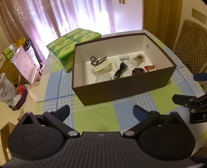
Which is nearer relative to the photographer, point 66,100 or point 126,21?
point 66,100

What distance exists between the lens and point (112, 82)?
25.5 cm

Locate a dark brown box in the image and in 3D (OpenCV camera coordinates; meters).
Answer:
[123,89], at (0.066, 0.021, 0.290)

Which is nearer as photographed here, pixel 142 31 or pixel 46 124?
pixel 46 124

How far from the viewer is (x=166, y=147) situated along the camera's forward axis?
0.127ft

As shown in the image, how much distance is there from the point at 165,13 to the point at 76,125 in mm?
1017

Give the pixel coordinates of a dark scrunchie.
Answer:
(138, 71)

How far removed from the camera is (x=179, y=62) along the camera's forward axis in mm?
398

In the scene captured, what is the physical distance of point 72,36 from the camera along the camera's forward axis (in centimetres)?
51.0

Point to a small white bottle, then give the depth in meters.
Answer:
(123,56), 0.448 meters

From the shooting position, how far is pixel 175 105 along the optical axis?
277 mm

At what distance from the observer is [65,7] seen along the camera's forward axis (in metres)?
0.988

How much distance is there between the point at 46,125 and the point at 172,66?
33.7cm

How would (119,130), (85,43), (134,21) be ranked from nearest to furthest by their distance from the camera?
(119,130) < (85,43) < (134,21)

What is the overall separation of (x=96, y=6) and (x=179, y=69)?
1.340m

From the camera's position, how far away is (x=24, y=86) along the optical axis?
79.9cm

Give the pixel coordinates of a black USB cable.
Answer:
[120, 70]

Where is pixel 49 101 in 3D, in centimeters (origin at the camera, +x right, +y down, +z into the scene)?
(-22.8, 8.1, 37.2)

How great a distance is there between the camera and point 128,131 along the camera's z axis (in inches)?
2.43

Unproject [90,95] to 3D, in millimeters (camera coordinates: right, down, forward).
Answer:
(-32, 40, 289)

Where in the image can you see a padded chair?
(191, 42)

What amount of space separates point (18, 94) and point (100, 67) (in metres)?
0.930

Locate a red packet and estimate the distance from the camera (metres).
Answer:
(150,67), 0.368 metres
